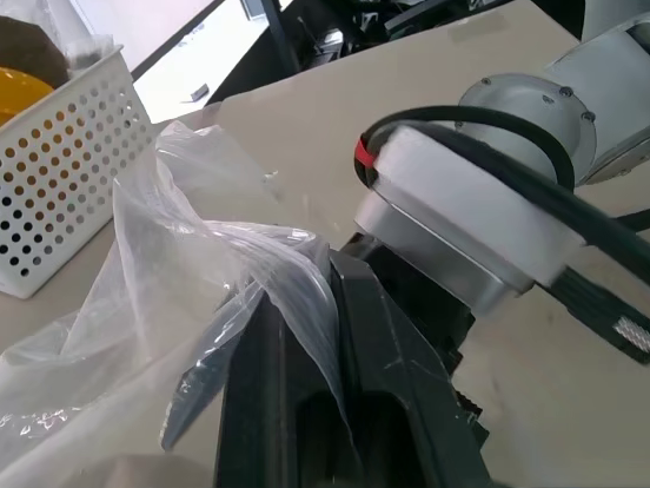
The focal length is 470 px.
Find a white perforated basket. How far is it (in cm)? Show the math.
Location: (7, 212)
Opposite edges: (3, 126), (83, 244)
Apparent size = sqrt((83 - 3)^2 + (244 - 126)^2) = 143 px
Physical size ≈ 13.5 cm
Depth = focal length * physical size / apparent size = 470 * 13.5 / 143 = 44.4 cm
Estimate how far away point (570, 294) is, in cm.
13.3
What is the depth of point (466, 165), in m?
0.12
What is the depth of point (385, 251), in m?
0.14
